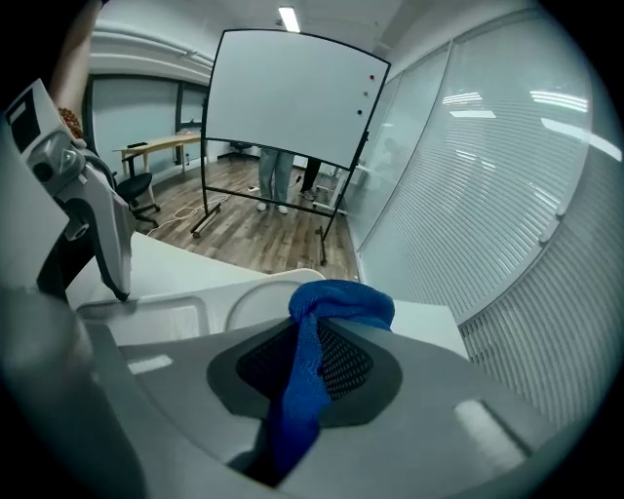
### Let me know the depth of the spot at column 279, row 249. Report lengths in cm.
about 135.7 centimeters

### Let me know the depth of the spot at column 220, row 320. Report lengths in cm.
about 9.4 centimeters

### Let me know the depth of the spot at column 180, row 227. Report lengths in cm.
about 116.8 centimeters

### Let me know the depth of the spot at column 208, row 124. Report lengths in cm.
about 79.2 centimeters

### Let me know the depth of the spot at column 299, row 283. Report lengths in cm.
about 14.4 centimeters

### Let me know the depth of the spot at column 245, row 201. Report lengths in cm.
about 180.5 centimeters

